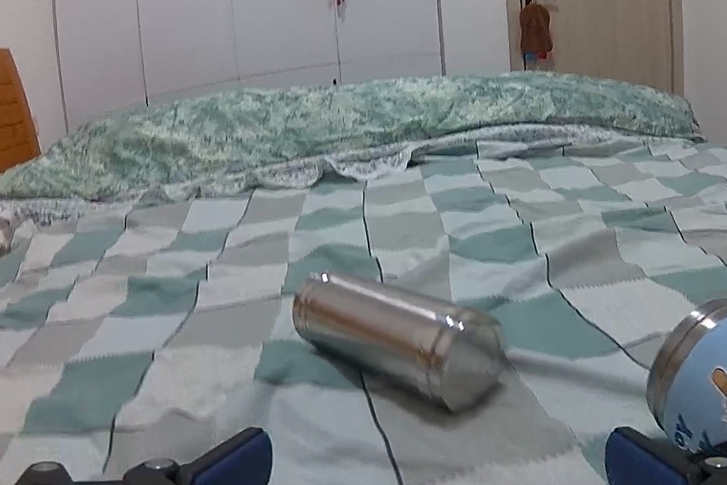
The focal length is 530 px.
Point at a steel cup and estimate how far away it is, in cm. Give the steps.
Position in the image: (397, 347)
Endpoints: (379, 373), (419, 293)
Apparent size = √((419 - 379)² + (373 - 293)²) = 89 px
Physical size ≈ 5.7 cm
Depth = focal length × physical size / apparent size = 530 × 5.7 / 89 = 33.9 cm
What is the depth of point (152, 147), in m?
1.01
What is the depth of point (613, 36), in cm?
219.6
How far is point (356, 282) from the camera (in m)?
0.38
